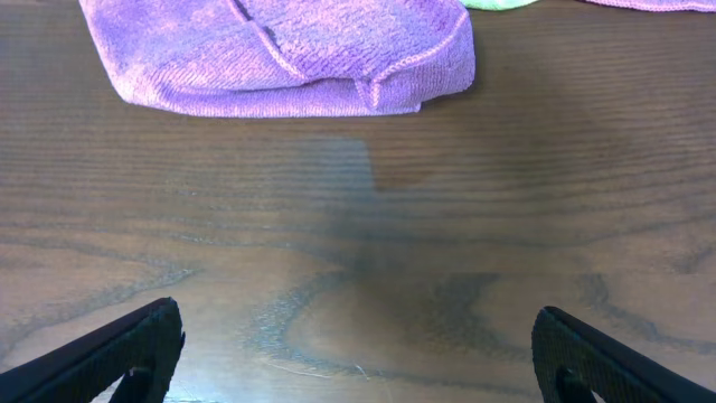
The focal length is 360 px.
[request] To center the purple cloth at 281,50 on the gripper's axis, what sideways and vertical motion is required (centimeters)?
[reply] Left 4.0 cm, up 6.3 cm.
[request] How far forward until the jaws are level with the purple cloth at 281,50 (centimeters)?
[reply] 13.6 cm.
